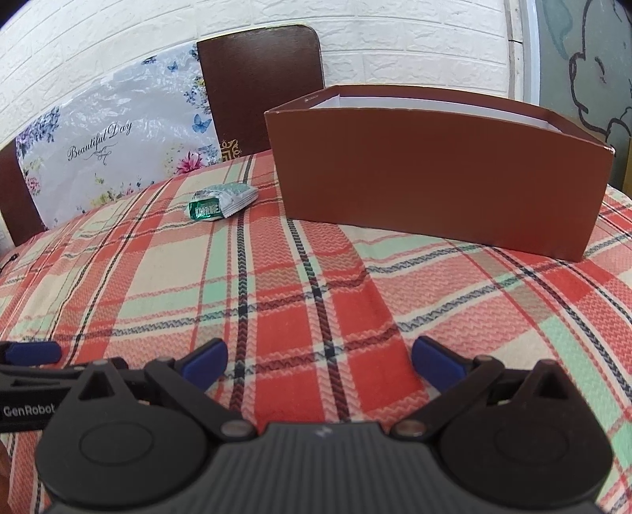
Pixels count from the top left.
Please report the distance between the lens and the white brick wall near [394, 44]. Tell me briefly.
Maybe 434 mm.
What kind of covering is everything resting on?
A plaid tablecloth
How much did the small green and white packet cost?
I can't tell its price from the photo.
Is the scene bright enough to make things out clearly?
Yes, it's evenly lit and bright enough to see things clearly.
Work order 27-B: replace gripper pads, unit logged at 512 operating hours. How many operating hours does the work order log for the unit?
512 hours
